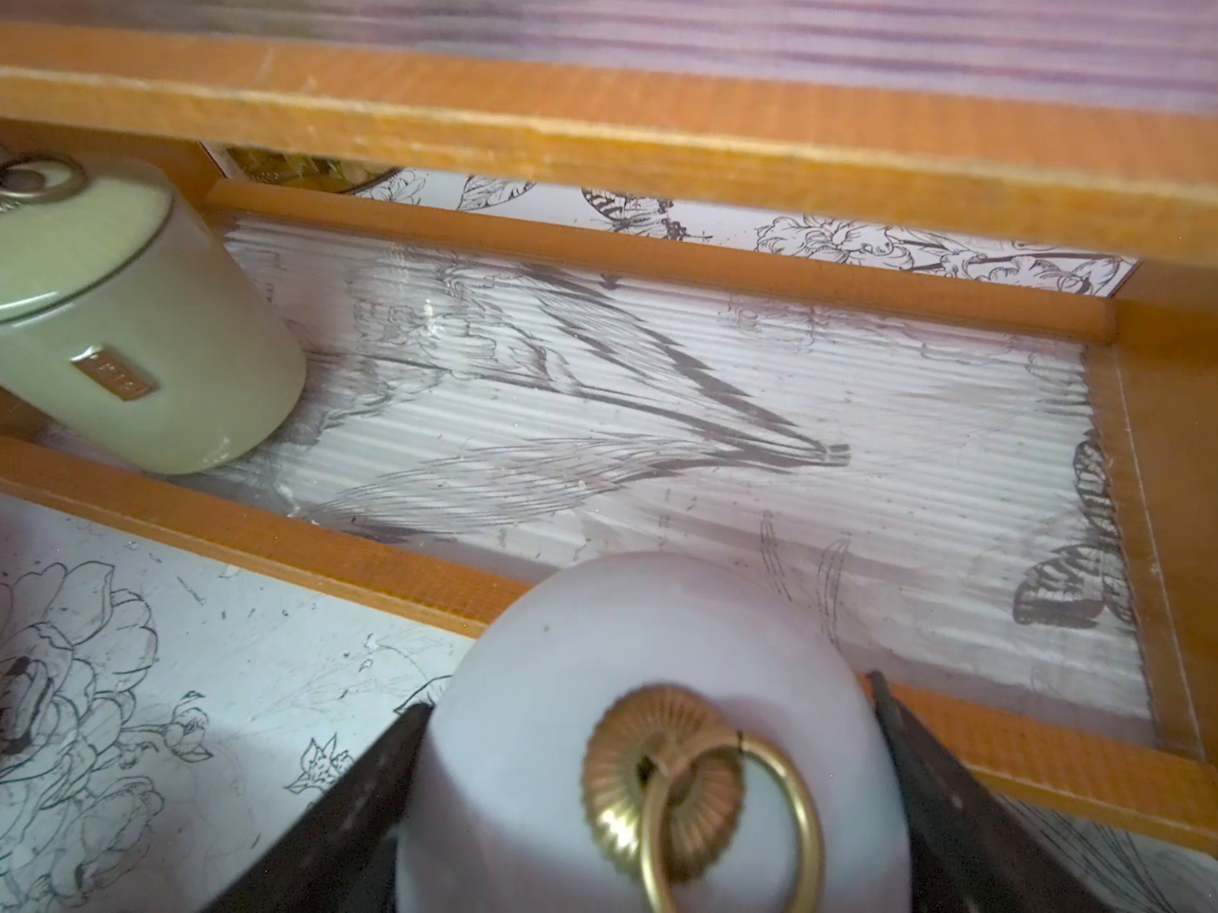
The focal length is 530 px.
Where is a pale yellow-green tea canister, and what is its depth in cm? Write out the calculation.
Location: (78, 287)
Endpoints: (41, 410), (177, 194)
Span in the image = sqrt((177 - 41)**2 + (410 - 194)**2) = 255 px
Actual span ~ 8.2 cm
Distance from the camera = focal length * actual span / span in the image = 530 * 8.2 / 255 = 17.0 cm
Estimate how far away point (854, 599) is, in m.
0.20
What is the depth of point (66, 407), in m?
0.18
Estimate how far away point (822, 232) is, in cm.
29.9
